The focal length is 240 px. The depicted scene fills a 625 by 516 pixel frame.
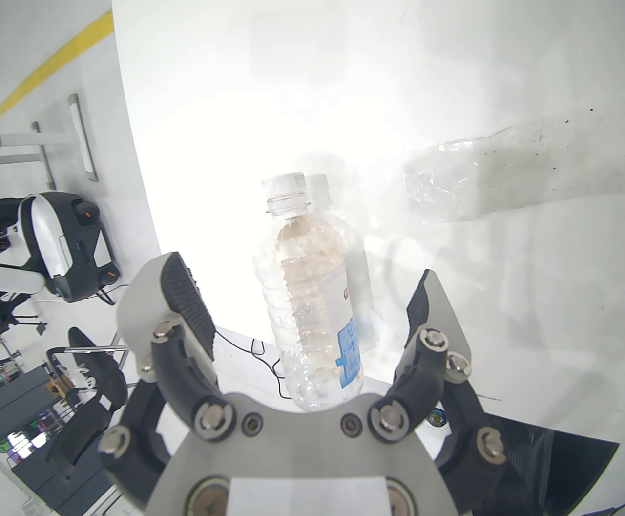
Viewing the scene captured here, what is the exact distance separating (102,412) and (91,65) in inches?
69.83

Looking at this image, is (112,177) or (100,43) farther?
(112,177)

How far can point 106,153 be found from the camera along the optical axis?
120.4 centimetres

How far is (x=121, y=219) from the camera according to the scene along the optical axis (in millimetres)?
1349

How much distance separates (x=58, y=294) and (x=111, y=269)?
327mm

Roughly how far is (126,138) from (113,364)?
1173 mm

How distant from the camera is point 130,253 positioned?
143.1 centimetres

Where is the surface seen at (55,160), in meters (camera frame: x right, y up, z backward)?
(-1.683, 0.673, -1.438)

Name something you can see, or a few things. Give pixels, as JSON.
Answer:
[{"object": "water bottle", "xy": [313, 313]}]

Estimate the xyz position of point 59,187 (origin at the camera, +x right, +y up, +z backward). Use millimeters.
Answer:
(-1731, 515, -1526)

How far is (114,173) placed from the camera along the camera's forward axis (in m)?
1.231

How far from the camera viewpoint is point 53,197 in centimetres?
125.3

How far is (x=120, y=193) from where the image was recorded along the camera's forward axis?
1.272 meters

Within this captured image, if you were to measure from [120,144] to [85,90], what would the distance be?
0.366 metres

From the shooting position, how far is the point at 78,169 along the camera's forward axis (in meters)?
1.356

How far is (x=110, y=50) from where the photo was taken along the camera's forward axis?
95.6cm
